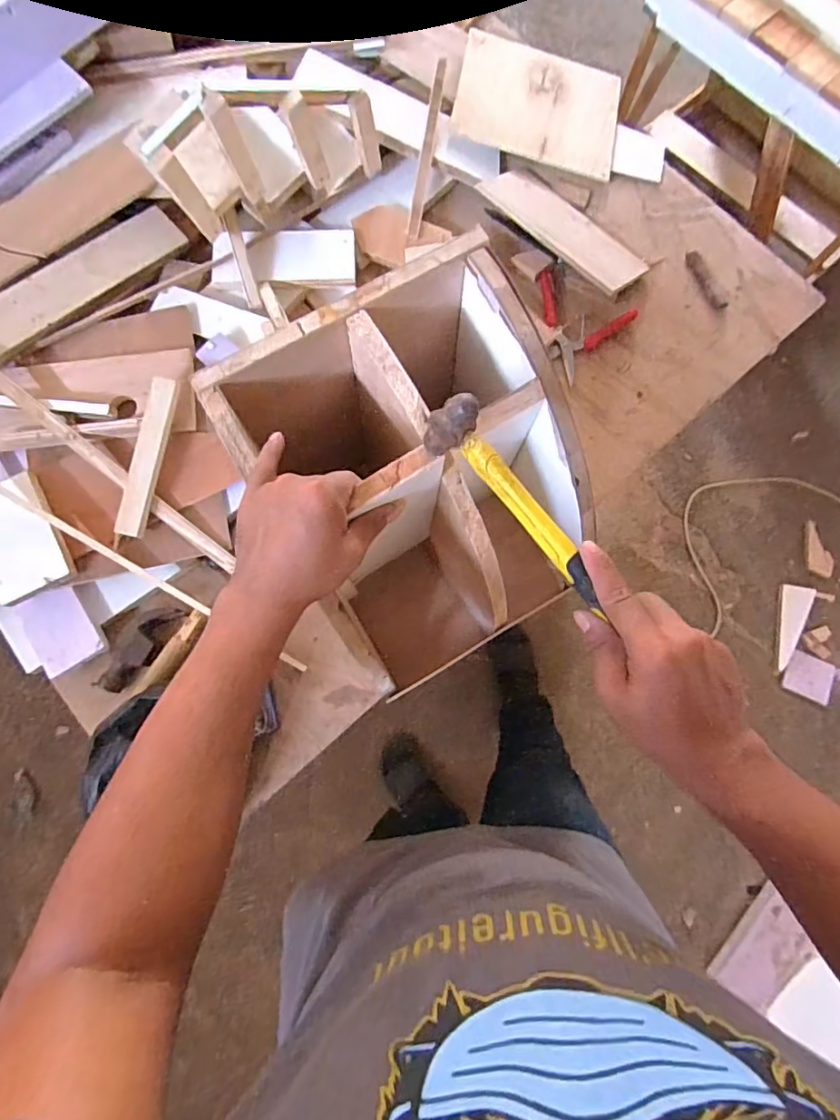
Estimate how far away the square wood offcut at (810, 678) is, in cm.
145.9
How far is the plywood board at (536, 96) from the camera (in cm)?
88.2
